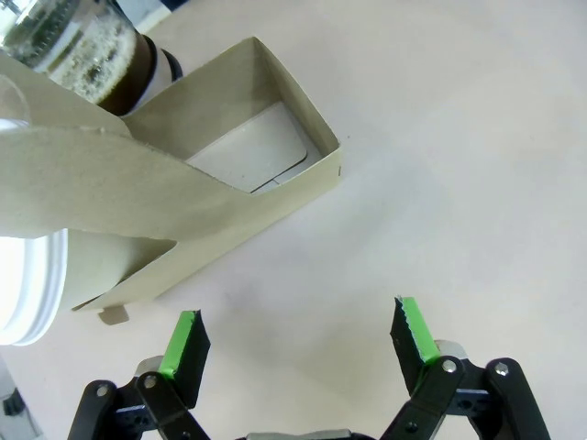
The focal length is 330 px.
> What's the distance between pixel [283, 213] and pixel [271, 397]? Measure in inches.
It's about 5.6 inches.
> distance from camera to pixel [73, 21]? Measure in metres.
The camera is 0.141 metres from pixel [73, 21].
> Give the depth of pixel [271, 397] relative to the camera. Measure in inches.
The camera is 9.2 inches from pixel [271, 397].
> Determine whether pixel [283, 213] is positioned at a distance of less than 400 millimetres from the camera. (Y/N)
Y
